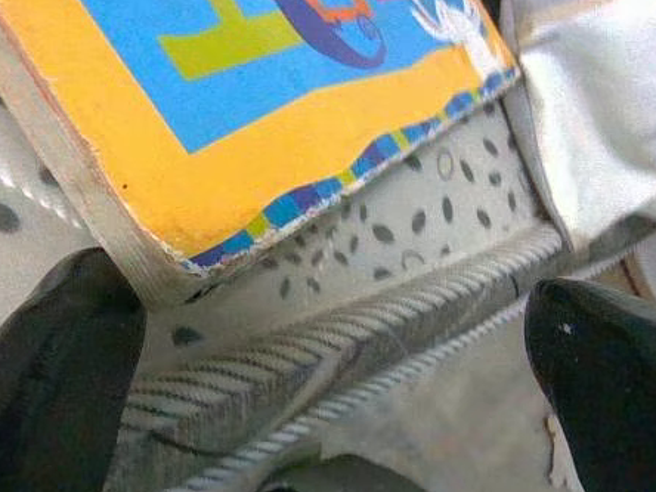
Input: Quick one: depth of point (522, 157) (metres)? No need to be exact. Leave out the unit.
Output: 0.22
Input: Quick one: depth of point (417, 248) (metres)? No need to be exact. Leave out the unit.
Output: 0.17
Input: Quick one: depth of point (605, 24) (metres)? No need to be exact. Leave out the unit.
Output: 0.20
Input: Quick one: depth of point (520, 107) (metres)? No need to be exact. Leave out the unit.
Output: 0.22
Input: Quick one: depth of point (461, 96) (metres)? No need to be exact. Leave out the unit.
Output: 0.19
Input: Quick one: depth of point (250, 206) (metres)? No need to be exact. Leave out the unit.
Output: 0.11
